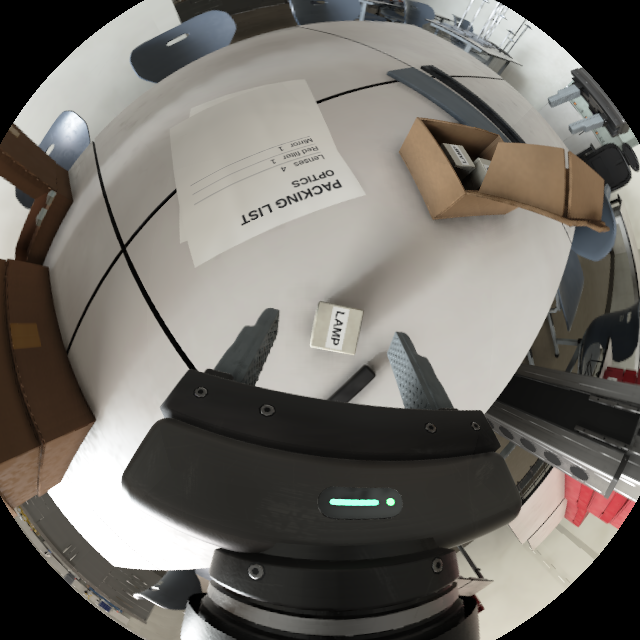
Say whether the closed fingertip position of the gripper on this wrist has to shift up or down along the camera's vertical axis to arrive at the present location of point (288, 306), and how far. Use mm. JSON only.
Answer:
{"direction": "up", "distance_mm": 22}

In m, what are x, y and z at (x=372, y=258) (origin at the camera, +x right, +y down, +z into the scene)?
(0.055, -0.064, 0.220)

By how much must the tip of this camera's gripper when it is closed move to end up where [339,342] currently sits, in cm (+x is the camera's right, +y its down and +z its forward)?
(0.3, 0.7, 0.6)

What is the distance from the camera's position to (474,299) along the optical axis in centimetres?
22.4

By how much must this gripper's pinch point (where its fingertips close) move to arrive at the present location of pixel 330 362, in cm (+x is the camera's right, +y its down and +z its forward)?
(-0.1, 3.4, 6.6)

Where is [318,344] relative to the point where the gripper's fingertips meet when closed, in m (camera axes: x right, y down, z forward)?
(-0.012, 0.009, 0.005)

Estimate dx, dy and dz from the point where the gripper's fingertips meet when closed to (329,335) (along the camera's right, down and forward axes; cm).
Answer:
(-0.5, 0.2, 0.5)

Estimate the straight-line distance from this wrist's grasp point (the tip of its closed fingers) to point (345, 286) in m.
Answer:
0.080

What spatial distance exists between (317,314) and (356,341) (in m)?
0.035

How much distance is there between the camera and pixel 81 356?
0.669 ft

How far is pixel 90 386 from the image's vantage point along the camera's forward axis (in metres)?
0.204

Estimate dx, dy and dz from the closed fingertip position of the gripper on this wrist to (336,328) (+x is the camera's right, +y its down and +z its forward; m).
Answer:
(0.001, -0.003, 0.006)

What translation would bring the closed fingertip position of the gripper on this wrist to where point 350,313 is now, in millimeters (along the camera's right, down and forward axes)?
(11, -14, 6)

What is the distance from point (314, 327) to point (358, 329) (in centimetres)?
3.2

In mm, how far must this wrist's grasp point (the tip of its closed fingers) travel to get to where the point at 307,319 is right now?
70

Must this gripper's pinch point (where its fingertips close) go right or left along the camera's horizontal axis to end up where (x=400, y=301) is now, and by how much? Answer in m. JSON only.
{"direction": "right", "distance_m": 0.073}

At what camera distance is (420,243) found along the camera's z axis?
222 millimetres

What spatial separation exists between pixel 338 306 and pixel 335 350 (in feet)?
0.105

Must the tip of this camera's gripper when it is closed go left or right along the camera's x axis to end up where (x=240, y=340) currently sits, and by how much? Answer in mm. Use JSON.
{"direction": "left", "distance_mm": 51}

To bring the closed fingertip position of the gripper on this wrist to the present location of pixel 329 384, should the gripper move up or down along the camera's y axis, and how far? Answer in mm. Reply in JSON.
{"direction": "down", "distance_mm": 57}
